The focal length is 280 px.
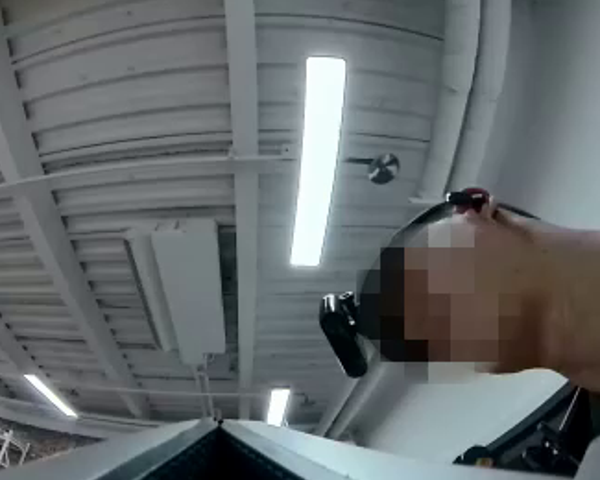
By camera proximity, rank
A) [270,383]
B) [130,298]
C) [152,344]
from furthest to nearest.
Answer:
[270,383] → [152,344] → [130,298]

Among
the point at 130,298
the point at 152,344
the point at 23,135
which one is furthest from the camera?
the point at 152,344

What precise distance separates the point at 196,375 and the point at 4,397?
3957mm

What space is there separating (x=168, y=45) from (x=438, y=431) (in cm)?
407.6

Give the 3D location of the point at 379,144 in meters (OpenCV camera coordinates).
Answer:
(0.601, -0.705, 2.133)

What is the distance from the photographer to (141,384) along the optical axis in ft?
10.56

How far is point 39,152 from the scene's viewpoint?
1548mm

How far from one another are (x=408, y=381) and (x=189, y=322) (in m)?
2.71

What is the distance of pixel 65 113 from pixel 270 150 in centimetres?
153.4

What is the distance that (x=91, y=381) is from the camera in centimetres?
303.6

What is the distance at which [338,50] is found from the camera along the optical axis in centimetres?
175.5

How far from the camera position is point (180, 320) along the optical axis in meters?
2.25

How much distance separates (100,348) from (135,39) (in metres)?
2.89

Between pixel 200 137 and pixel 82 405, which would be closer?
pixel 200 137

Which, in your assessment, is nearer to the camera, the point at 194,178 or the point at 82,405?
the point at 194,178

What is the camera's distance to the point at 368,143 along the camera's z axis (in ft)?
6.93

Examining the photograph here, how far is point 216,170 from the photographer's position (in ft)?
6.50

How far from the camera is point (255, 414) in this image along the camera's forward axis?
364.1 centimetres

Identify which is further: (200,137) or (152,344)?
(152,344)

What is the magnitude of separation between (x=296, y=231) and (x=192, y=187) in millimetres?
909

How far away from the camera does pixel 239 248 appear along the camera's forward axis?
202.2cm

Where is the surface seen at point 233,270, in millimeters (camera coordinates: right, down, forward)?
(-594, 271, 2463)

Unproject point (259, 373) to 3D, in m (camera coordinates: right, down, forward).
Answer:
(-0.473, 1.766, 3.387)
